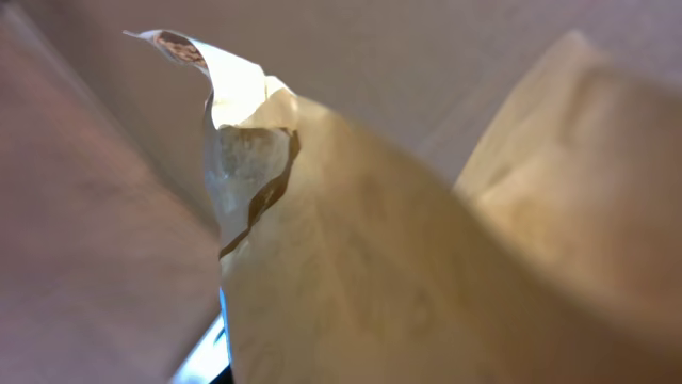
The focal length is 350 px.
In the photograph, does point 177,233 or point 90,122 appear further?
point 90,122

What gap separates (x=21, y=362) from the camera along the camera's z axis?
295mm

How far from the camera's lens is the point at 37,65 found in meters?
0.481

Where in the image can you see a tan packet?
(352,245)

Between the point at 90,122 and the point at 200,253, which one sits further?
the point at 90,122

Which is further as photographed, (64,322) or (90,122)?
(90,122)

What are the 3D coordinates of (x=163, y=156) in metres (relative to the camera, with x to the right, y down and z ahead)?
(-0.241, -0.047, 0.475)

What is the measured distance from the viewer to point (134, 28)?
1.333 feet

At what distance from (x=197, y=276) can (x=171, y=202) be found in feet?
0.364

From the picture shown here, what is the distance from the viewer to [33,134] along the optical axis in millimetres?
419

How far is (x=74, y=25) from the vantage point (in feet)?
1.511

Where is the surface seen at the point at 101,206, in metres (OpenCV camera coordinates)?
(-0.280, 0.019, 0.407)

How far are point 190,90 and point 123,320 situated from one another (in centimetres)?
25.8

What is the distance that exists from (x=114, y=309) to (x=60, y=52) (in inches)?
15.84

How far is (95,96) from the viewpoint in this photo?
0.496 m

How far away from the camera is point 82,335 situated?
0.325 meters

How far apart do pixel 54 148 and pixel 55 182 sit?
5.3cm

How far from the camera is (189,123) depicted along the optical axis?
42.1 centimetres
